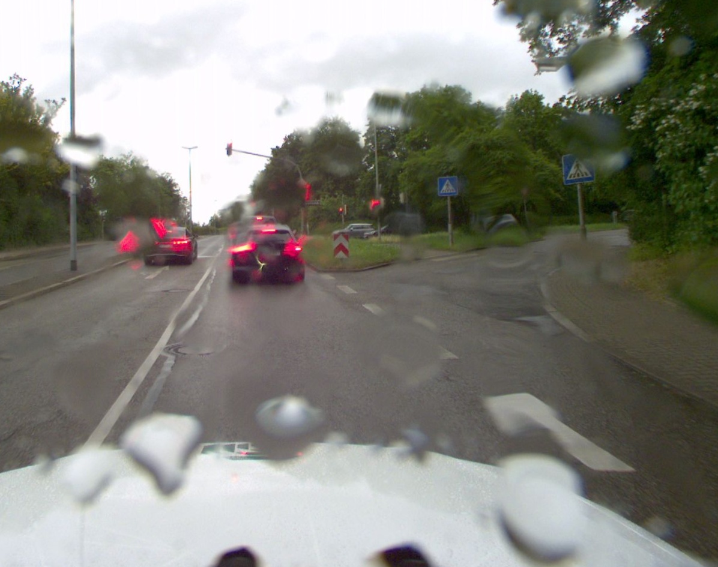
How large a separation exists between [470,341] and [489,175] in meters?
25.9

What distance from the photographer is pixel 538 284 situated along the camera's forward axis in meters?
14.0

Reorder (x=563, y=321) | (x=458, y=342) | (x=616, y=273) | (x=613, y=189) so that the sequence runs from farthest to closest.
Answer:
(x=613, y=189) > (x=616, y=273) > (x=563, y=321) > (x=458, y=342)

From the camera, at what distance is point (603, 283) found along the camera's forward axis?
13.5m

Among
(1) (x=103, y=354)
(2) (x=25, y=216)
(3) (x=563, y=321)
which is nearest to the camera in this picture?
(1) (x=103, y=354)

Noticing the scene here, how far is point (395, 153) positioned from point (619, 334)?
56.7 metres

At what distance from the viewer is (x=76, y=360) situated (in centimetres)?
634

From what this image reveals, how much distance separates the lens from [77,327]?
833 centimetres

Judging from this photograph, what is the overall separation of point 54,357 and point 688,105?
8999 mm

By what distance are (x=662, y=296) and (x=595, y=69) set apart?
6555 millimetres

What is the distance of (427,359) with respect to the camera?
685 centimetres

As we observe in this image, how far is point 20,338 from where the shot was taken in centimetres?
744

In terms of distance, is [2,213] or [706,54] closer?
[706,54]

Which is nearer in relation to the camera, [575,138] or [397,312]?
[397,312]

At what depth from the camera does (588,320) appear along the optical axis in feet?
31.4

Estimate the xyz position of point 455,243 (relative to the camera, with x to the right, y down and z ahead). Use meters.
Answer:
(4.00, -1.83, 27.25)

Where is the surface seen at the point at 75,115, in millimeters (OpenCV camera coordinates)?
(-9114, -5274, 16869)

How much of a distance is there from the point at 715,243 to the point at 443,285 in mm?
5178

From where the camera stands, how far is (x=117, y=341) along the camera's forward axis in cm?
738

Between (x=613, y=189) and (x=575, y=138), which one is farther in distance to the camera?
(x=613, y=189)

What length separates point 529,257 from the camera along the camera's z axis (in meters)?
22.9

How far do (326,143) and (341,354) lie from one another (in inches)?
2538

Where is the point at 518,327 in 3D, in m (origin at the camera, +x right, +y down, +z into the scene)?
(2.17, 0.58, 9.16)
